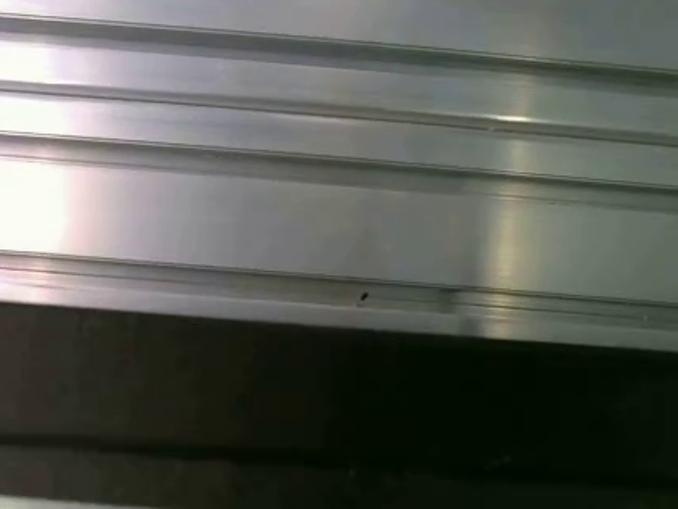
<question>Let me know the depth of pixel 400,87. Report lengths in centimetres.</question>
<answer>22.2 centimetres</answer>
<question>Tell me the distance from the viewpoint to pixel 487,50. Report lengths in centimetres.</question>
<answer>22.5 centimetres</answer>
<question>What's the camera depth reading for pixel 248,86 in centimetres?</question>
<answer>21.6 centimetres</answer>
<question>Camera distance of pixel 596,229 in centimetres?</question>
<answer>23.3 centimetres</answer>
